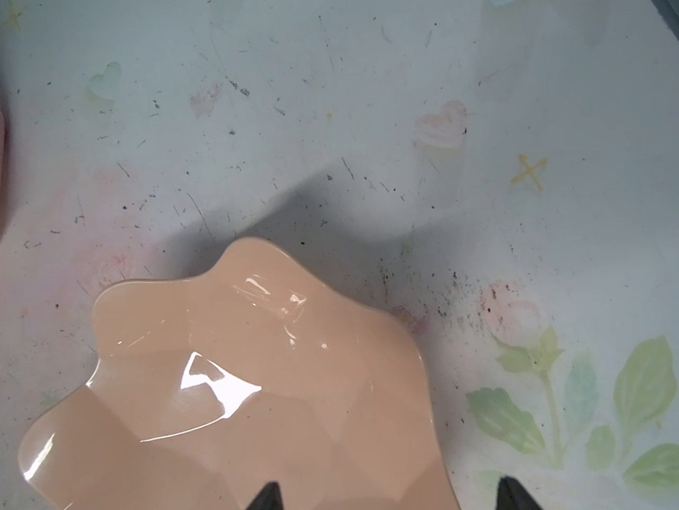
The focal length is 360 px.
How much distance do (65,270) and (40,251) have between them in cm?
3.2

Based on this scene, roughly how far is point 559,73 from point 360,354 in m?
0.223

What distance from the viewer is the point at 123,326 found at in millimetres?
235

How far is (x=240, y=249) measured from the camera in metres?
0.210

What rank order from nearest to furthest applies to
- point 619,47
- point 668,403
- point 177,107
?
point 668,403, point 619,47, point 177,107

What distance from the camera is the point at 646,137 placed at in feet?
0.708

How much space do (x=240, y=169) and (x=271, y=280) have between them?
11.9cm

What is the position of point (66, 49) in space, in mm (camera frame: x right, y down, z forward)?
(-244, -171, 383)

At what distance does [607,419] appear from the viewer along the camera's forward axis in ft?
0.625

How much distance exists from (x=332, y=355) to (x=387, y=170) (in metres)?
0.129

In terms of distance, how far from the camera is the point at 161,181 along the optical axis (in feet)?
1.058

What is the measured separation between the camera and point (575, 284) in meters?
0.211

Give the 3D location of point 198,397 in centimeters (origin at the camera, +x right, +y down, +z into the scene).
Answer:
(-9.6, 9.4, 25.7)

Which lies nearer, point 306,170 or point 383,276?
point 383,276

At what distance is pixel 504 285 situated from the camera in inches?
8.82

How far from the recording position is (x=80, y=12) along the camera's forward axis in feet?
1.265

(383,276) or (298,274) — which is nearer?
(298,274)

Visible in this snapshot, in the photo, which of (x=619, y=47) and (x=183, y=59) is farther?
(x=183, y=59)

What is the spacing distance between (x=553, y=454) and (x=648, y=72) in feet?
0.786

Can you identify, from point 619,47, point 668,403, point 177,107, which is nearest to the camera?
point 668,403

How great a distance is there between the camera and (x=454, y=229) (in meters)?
0.241

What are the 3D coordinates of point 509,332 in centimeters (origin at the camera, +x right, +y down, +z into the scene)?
(11.0, 4.8, 21.7)

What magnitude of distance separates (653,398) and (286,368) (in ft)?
0.761
